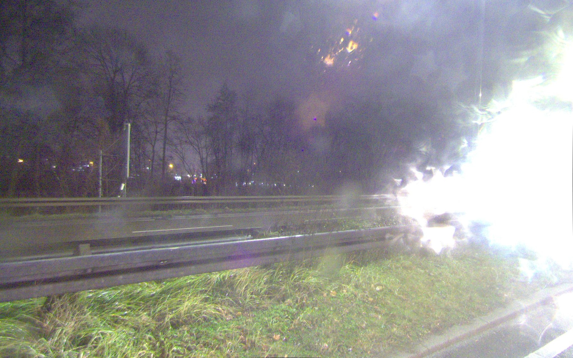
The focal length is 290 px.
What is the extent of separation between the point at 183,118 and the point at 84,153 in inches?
1225

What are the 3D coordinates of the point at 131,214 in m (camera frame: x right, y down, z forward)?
(-6.32, 1.27, 11.78)

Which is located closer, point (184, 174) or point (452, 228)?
point (452, 228)

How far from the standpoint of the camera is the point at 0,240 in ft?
21.3

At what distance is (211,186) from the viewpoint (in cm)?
1721

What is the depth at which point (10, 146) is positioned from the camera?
15.2 m

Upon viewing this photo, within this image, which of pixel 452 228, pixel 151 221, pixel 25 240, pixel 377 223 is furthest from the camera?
pixel 151 221

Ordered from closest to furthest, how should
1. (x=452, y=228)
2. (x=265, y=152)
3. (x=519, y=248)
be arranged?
1. (x=452, y=228)
2. (x=519, y=248)
3. (x=265, y=152)

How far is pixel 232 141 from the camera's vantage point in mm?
39895

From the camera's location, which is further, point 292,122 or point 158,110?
point 292,122

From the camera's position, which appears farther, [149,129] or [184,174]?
[149,129]

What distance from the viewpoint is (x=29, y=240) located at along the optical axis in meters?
6.64

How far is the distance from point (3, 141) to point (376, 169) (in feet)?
83.8

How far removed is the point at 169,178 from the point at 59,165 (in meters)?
4.95

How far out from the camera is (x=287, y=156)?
21544 millimetres

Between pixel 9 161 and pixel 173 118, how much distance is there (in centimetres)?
2766

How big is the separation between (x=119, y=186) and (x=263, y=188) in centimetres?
1291

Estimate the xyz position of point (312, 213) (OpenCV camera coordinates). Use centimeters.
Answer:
(32, 40, 386)

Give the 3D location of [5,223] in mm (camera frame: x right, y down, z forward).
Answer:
(-9372, 1328, 9732)

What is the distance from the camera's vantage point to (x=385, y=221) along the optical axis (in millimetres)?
4748

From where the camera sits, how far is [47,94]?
18715 mm

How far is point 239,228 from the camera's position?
28.6 ft

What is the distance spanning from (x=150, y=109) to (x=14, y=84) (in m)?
20.2
